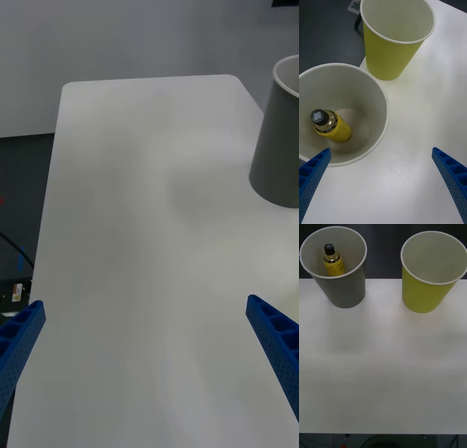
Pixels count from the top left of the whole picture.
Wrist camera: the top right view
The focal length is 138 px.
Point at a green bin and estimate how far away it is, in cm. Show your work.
Location: (388, 59)
Edge pixels: (364, 40), (425, 40)
Size in pixels = 425 - 364 = 61 px
Actual size ≈ 17.9 cm
Depth = focal length × actual size / size in pixels = 138 × 17.9 / 61 = 40.5 cm
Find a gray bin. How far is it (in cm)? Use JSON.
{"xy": [367, 96], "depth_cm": 37.4}
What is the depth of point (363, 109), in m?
0.476
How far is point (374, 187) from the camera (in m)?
0.441
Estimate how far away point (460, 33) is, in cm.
71.7
